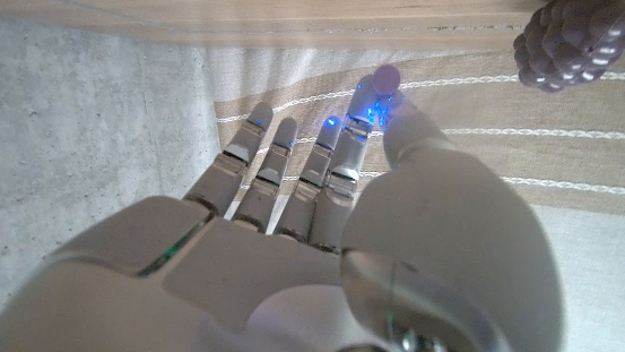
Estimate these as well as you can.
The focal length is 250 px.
farther from camera (point [27, 179] vs point [320, 58])	Point [320, 58].
estimated 3D distance, point [27, 179] to point [303, 84]	59.7 centimeters.
point [176, 89] distance from point [584, 281]	114.6 centimeters.
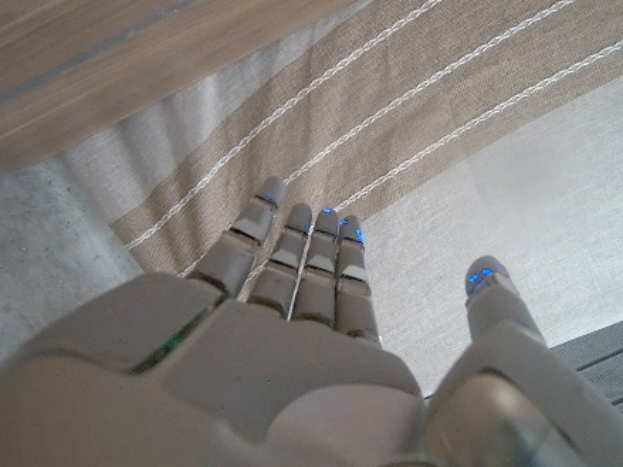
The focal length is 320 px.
farther from camera (point [493, 98] vs point [541, 321])	Point [541, 321].
estimated 3D distance, point [200, 53] to point [541, 321]	85.2 centimeters.
point [575, 46] distance from point [50, 39]	77.6 centimeters.
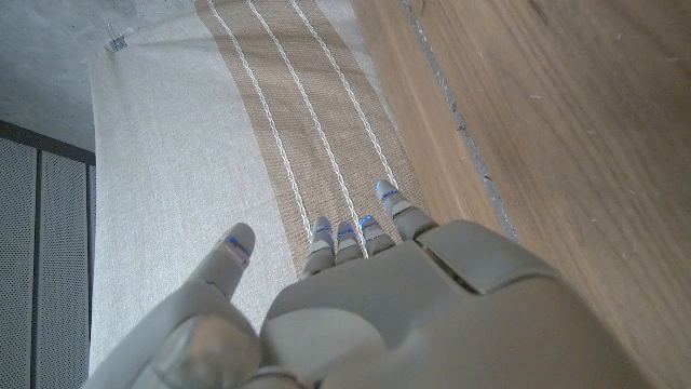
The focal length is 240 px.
farther from camera (point [505, 126] vs point [152, 121])	Point [152, 121].
estimated 3D distance, point [533, 246] to point [500, 74]	13.8 centimeters.
point [152, 121] distance from point [71, 147]	105.1 centimeters.
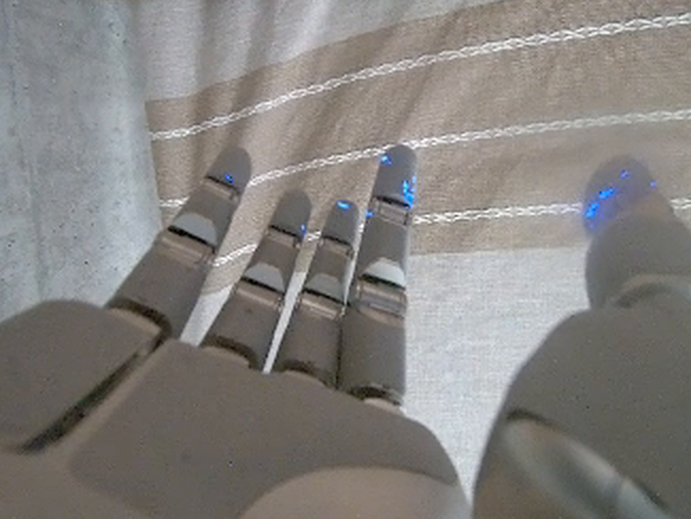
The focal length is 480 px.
estimated 3D distance, point [553, 41] to point [3, 41]	72.6 centimeters.
point [18, 300] distance from point [41, 194]	14.6 centimeters.
